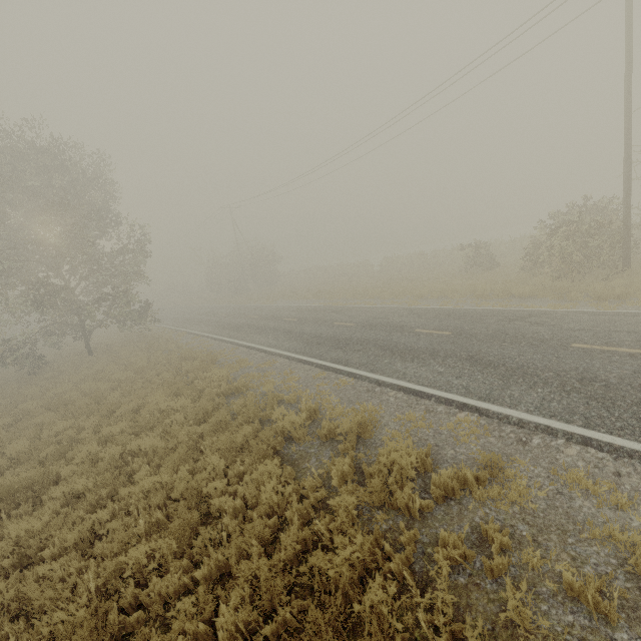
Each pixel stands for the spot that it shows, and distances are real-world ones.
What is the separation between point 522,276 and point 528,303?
468 centimetres

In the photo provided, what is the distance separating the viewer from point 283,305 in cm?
2616

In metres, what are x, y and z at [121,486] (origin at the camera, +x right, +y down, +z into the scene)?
(-4.56, 3.80, 7.36)

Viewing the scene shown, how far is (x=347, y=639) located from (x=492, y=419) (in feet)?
15.3

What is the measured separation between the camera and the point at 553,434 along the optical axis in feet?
19.0

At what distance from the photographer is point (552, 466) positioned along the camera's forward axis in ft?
17.1

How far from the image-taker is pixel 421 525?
4707mm

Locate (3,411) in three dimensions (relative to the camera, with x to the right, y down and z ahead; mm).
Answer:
(-14102, 4032, 14258)

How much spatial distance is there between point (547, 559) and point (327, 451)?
156 inches

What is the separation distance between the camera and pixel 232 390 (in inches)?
441

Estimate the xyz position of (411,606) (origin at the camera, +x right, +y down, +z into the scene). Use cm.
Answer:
(109, 344, 386)

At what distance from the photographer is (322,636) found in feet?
11.5

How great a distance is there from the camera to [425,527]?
4.66m

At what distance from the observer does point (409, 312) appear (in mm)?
15430

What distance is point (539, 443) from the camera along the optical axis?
18.8 ft

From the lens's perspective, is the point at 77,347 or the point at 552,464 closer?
the point at 552,464

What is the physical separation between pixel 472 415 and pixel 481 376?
5.06 feet

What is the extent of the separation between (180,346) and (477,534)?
62.6 feet

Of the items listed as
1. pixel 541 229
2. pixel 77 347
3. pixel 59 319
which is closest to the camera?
pixel 541 229

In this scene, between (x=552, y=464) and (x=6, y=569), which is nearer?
(x=552, y=464)

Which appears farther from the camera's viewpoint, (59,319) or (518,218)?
(518,218)

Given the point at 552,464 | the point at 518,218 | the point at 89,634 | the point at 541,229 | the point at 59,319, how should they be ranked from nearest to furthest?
the point at 89,634
the point at 552,464
the point at 541,229
the point at 59,319
the point at 518,218

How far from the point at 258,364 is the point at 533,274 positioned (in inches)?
604
